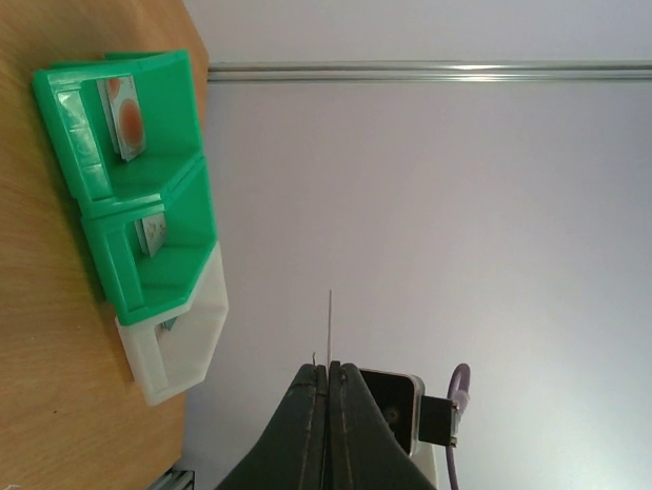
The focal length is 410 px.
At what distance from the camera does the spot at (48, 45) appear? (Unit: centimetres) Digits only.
34.3
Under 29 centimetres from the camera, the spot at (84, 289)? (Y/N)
N
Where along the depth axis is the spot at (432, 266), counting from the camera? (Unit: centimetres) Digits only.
73.1
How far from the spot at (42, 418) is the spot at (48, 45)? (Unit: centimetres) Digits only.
31.2
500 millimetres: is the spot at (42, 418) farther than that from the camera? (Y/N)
N
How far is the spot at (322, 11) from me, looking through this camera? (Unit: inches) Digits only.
26.0
